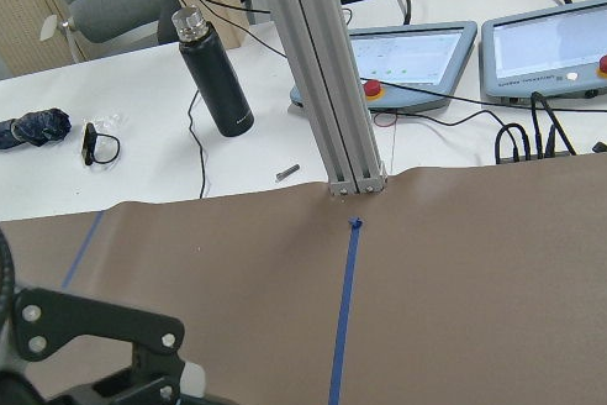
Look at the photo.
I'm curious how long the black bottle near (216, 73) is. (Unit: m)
Somewhere around 0.233 m.
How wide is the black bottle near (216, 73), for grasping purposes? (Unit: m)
About 0.068 m.
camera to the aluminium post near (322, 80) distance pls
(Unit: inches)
Approximately 22.9 in.
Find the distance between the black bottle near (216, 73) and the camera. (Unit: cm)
The black bottle near (216, 73) sits about 97.9 cm away.
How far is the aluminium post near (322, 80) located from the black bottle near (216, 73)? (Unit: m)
About 0.455 m, straight-line.
